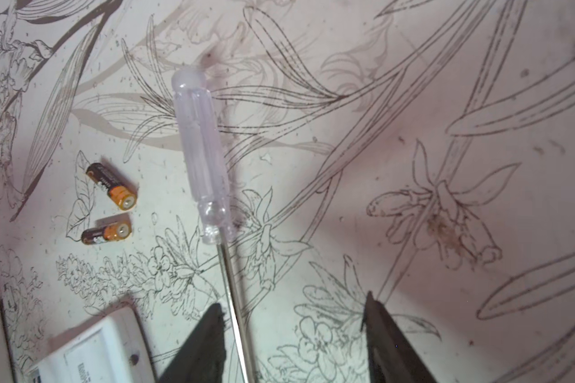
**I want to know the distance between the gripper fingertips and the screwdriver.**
approximately 10.0 cm

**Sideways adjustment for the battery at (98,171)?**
12.1 cm to the left

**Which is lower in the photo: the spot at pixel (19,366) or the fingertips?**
the spot at pixel (19,366)

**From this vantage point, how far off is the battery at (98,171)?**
approximately 19.3 cm

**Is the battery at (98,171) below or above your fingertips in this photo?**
above

